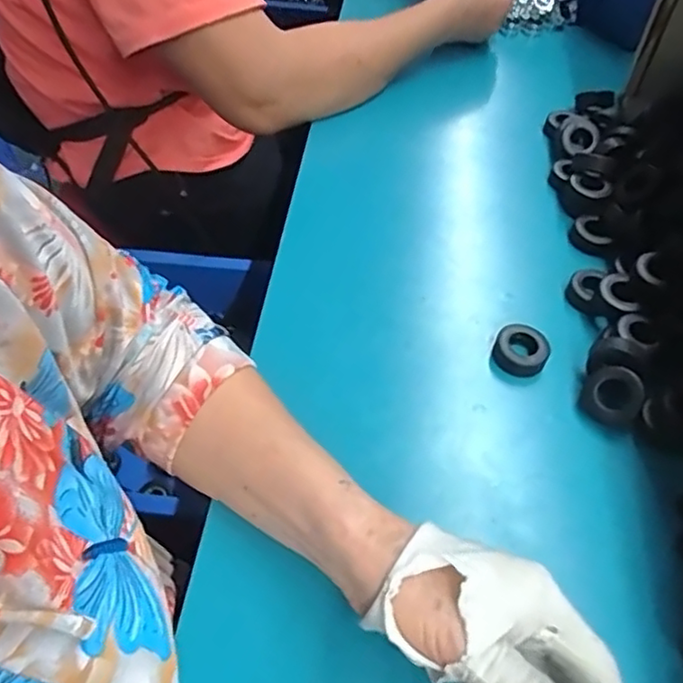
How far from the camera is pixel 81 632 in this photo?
0.732ft

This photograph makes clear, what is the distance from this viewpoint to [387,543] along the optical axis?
0.29 meters

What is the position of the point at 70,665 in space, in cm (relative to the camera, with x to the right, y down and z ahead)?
(-9.7, 11.6, 23.0)

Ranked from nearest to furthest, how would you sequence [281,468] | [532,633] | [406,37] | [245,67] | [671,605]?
[532,633]
[281,468]
[671,605]
[245,67]
[406,37]

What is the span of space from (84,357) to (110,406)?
0.05 meters

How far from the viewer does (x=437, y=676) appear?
273mm

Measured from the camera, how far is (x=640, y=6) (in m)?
0.69

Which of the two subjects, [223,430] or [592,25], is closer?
[223,430]

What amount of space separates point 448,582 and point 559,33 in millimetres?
739

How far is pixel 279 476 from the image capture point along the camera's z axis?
0.32 meters

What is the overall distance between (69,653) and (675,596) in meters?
0.32

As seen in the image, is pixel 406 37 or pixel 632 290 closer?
pixel 632 290

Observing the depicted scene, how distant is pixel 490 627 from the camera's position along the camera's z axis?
262 mm

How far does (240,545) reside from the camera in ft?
1.19

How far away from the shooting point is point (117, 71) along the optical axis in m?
0.66

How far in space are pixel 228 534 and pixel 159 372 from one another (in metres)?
0.10

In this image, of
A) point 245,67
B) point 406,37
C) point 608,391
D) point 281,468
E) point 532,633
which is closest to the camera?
point 532,633

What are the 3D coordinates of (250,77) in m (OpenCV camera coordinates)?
(-0.082, -0.237, 0.558)

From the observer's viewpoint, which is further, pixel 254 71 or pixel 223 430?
pixel 254 71

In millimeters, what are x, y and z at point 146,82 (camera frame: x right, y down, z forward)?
(-213, -284, 680)

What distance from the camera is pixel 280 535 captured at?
1.089 feet

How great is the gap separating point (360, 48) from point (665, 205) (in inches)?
12.80

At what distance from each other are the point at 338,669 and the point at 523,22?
0.73 metres
